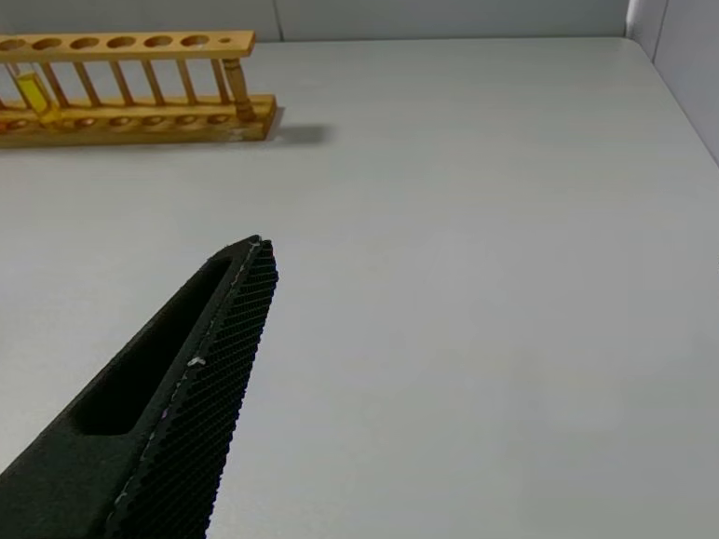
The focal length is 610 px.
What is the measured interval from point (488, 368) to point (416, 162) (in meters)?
0.250

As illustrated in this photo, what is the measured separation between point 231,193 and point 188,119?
12.5 centimetres

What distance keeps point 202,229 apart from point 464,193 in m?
0.205

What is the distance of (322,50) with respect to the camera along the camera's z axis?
76.2 cm

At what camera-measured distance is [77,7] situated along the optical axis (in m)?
0.751

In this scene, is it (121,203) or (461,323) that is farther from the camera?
(121,203)

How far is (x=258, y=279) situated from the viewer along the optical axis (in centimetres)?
11.6

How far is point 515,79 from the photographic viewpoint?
26.37 inches

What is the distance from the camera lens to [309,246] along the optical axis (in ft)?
1.469

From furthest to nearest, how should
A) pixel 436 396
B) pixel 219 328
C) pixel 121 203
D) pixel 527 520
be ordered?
pixel 121 203 > pixel 436 396 > pixel 527 520 > pixel 219 328

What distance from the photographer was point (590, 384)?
0.331 m

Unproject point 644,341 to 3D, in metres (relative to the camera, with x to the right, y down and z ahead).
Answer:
(0.178, 0.045, 0.356)

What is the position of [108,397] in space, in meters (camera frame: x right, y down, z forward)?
(-0.032, 0.016, 0.083)

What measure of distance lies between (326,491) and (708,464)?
19.2 cm

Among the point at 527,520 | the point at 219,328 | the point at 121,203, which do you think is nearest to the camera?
the point at 219,328

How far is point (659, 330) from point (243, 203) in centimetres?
32.4

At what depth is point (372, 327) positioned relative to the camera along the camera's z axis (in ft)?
1.227

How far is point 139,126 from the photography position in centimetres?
59.0

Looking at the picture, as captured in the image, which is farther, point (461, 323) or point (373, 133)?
point (373, 133)

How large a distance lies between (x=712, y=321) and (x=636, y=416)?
10.8 cm

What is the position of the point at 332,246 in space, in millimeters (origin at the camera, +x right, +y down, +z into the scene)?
(-18, -17, 447)

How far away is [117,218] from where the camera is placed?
1.576 ft
